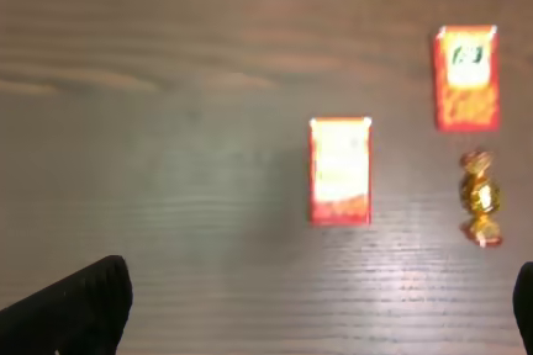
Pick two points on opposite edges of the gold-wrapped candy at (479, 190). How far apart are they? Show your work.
Real span ≈ 6.3 cm
Edges: (477, 149), (482, 246)
Apparent span = √((482 − 477)² + (246 − 149)²) = 97 px
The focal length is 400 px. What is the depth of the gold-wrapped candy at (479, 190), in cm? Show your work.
Depth = focal length × real span / apparent span = 400 × 6.3 / 97 = 26.0 cm
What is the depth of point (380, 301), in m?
0.25
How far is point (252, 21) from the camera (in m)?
0.27
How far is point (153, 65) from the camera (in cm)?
26.3
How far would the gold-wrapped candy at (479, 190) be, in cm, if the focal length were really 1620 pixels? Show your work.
Depth = focal length × real span / apparent span = 1620 × 6.3 / 97 = 105.2 cm
